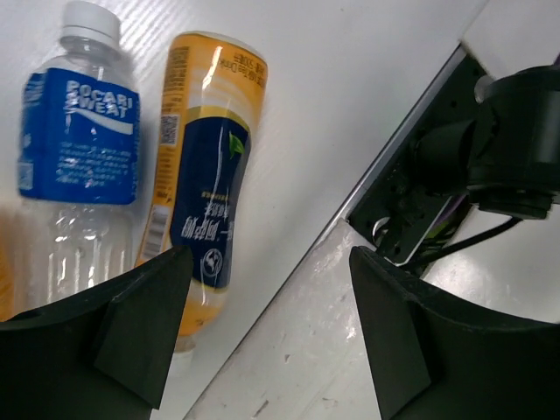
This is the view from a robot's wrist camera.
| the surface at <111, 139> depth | 189 millimetres |
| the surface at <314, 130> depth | 285 millimetres |
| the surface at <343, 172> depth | 297 millimetres |
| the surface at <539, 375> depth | 45 millimetres |
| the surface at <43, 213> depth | 231 millimetres |
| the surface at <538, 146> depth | 186 millimetres |
